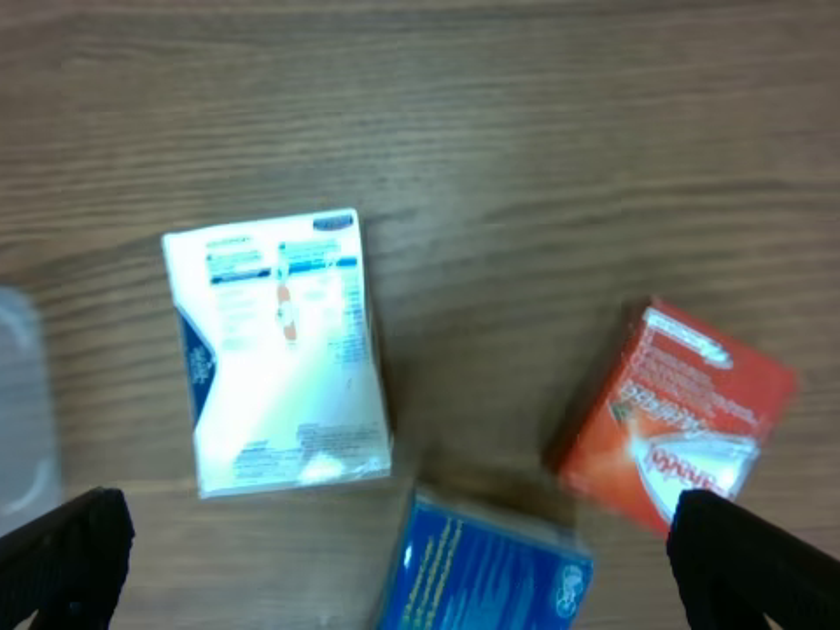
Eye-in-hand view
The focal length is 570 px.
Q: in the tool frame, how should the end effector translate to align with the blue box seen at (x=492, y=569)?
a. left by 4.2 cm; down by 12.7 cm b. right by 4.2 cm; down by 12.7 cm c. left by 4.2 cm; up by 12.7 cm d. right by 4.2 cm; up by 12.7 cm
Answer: b
